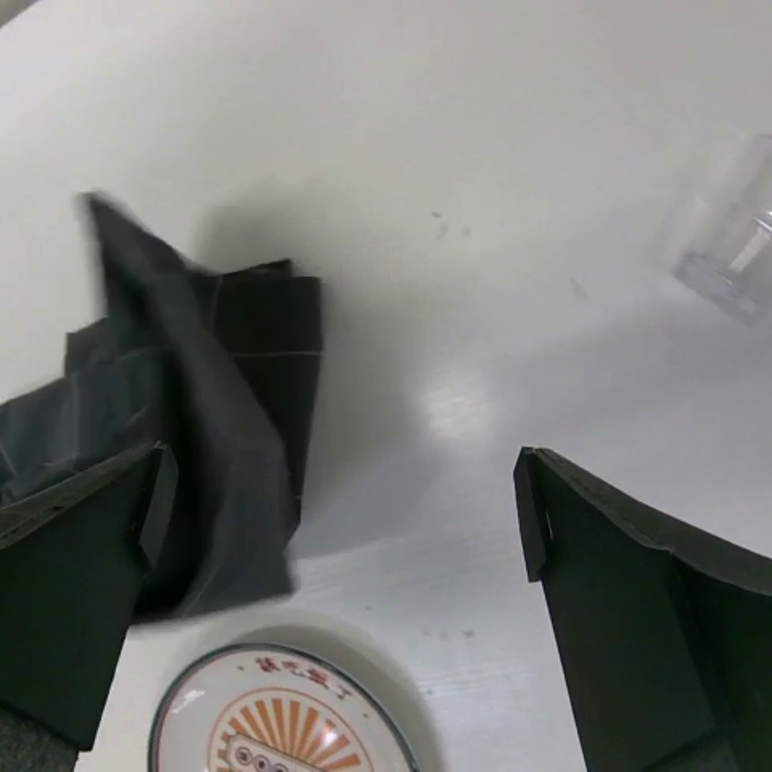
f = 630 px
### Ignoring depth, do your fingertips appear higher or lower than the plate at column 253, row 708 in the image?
The fingertips are higher in the image.

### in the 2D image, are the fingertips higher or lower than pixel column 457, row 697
In the 2D image, the fingertips appear higher than pixel column 457, row 697.

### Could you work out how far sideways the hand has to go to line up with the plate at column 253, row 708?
That's 2.8 in to the left.

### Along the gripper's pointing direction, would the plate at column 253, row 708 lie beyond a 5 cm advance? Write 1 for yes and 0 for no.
0

